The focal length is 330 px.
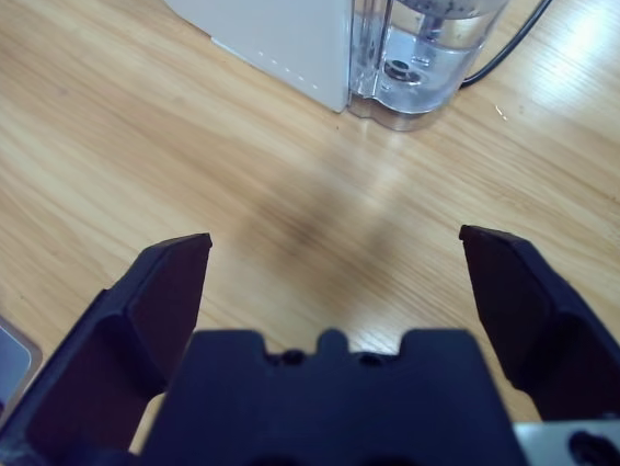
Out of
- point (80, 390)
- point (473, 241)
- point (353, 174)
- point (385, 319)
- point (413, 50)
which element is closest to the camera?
point (80, 390)

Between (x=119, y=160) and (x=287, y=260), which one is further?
(x=119, y=160)

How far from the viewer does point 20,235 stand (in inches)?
10.27

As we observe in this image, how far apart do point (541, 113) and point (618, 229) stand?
4.10 inches

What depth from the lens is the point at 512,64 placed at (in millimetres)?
256

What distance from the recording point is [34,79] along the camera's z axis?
289mm

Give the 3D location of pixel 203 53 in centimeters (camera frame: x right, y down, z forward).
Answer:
(-8.7, -14.6, 28.0)

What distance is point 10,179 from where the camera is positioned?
27.1cm

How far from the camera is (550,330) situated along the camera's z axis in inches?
2.70

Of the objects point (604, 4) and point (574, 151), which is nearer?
point (574, 151)

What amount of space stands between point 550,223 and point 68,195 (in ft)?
1.198

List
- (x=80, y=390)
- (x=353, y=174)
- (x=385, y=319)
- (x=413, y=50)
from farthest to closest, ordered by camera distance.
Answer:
(x=353, y=174)
(x=385, y=319)
(x=413, y=50)
(x=80, y=390)

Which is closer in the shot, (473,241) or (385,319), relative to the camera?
(473,241)

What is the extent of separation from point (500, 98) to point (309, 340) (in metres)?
0.236

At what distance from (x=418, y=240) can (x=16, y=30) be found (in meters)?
0.394

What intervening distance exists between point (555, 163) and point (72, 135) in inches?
14.85

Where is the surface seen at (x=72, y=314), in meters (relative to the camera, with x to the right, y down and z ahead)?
(-0.173, 0.060, 0.244)

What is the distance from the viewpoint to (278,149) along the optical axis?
25.8 centimetres

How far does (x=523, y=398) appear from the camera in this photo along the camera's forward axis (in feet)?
0.648

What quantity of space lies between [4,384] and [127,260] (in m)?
0.120

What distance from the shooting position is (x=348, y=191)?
246 mm

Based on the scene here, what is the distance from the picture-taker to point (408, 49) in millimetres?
178

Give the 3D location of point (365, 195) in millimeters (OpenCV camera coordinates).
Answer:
(42, -28, 244)
